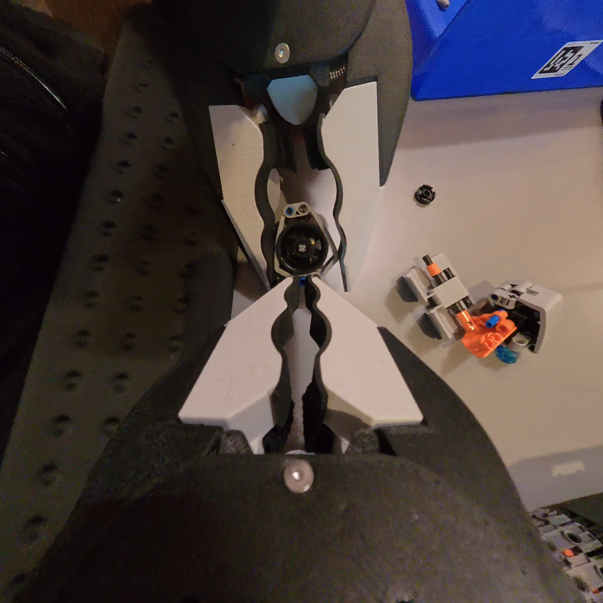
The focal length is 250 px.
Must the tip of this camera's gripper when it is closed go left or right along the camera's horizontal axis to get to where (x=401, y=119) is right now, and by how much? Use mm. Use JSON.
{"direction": "right", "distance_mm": 42}

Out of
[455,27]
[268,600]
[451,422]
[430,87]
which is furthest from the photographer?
[430,87]

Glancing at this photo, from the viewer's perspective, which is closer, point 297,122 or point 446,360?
point 297,122

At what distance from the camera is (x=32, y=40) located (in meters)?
0.133

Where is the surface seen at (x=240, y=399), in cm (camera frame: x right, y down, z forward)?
(-1.6, 2.6, 6.8)

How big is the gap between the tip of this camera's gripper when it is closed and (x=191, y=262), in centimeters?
6.8

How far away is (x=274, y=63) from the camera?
101mm

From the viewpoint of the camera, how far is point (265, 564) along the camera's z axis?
39mm

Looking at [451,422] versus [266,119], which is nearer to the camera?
[451,422]

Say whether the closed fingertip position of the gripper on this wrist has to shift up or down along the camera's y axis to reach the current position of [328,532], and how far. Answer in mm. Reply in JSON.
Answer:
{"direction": "down", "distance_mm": 54}

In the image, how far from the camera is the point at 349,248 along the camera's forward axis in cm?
14.1

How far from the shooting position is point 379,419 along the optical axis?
0.209 ft

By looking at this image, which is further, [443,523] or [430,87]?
[430,87]

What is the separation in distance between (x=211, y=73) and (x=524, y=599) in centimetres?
17.2

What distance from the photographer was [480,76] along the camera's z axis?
8.73 inches

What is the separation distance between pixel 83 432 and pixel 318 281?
0.139 m

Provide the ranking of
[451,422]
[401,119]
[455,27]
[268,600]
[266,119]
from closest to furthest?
[268,600], [451,422], [401,119], [266,119], [455,27]

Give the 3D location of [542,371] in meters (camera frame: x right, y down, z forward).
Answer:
(0.181, 0.053, 0.190)

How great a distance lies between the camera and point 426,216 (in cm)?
20.9

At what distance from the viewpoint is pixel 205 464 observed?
51mm

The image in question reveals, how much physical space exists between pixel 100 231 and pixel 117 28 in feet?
1.601

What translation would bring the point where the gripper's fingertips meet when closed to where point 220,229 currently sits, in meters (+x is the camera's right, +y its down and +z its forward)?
(-0.053, -0.032, 0.010)

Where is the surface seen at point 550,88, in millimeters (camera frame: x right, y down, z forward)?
(254, -218, 259)

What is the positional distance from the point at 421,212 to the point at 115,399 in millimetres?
244

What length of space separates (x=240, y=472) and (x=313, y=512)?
0.015m

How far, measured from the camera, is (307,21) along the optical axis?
94 millimetres

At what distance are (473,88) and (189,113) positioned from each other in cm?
26.7
